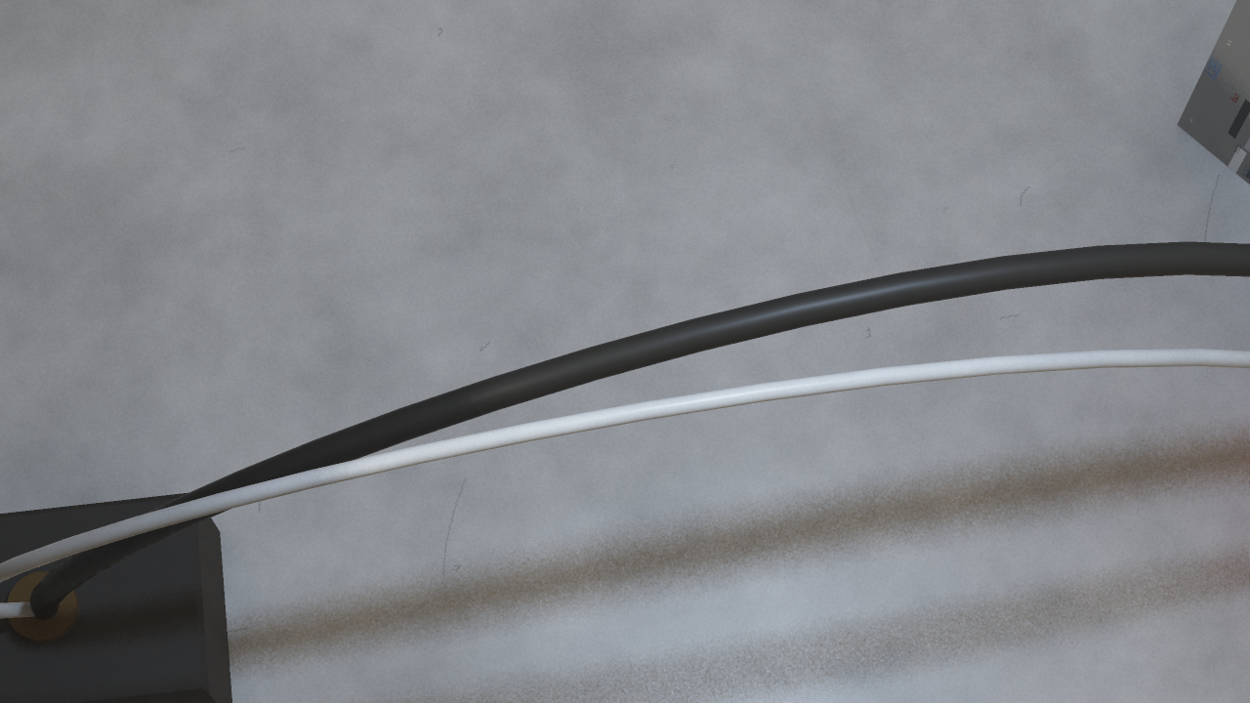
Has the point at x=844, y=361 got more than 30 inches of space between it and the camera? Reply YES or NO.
YES
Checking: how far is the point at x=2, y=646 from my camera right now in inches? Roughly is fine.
38 inches
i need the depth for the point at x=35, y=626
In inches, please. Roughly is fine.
38 inches
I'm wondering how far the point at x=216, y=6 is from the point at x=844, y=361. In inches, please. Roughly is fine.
11 inches
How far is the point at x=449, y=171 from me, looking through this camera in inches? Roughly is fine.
42 inches
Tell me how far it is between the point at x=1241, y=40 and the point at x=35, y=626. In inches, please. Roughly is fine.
18 inches
